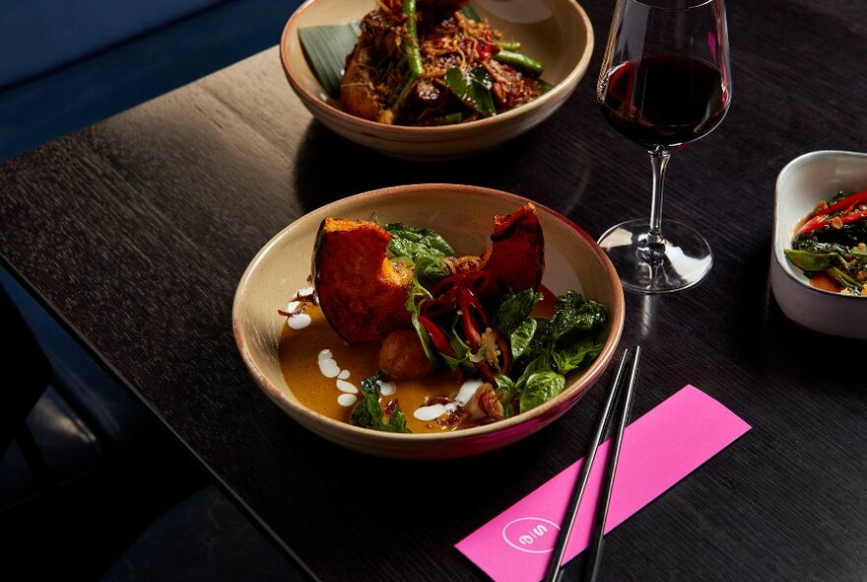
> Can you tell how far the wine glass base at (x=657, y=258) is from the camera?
101.4cm
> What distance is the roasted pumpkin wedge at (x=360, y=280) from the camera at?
90.5cm
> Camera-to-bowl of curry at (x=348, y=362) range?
93.8cm
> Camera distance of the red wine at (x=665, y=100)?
92.6cm
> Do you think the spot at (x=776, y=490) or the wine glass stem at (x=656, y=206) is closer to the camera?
The spot at (x=776, y=490)
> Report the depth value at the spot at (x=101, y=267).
105.1cm
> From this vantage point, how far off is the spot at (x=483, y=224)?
99.8cm
